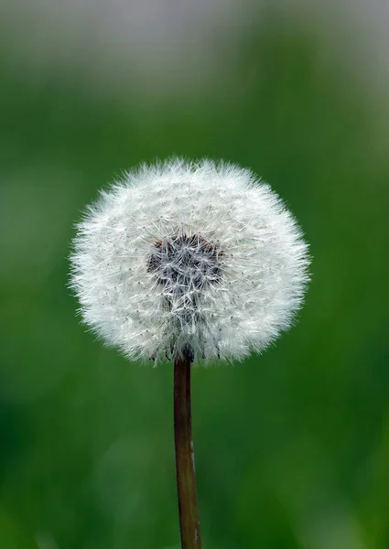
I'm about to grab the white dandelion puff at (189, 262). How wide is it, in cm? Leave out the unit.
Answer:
4.5
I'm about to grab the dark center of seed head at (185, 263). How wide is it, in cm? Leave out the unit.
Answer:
1.4
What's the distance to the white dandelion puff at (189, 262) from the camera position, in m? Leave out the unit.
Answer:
0.231
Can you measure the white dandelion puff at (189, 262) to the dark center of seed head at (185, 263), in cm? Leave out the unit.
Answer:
0.1
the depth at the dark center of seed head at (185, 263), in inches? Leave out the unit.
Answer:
9.1
